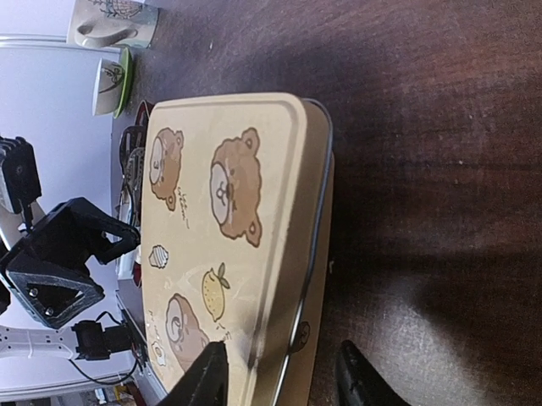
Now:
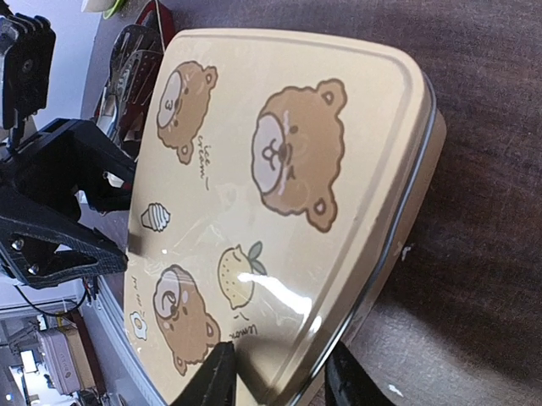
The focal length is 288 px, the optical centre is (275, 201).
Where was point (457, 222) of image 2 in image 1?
[360, 231]
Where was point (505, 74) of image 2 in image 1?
[368, 93]
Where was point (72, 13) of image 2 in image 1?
[87, 115]
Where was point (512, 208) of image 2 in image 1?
[400, 205]
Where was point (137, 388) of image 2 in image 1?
out of view
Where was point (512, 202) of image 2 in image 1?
[398, 200]
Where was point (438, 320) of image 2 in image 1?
[371, 319]
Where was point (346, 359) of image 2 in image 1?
on the gripper
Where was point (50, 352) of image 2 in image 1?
out of view
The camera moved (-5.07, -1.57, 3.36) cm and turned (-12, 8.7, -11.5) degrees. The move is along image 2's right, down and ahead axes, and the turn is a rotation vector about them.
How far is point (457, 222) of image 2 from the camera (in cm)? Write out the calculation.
In image 1: (360, 231)
Lens distortion: too large to triangulate
Depth by eye ≈ 9.3 cm
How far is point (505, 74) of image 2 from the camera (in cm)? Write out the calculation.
In image 1: (368, 93)
Lens distortion: too large to triangulate
Depth by eye ≈ 7.5 cm
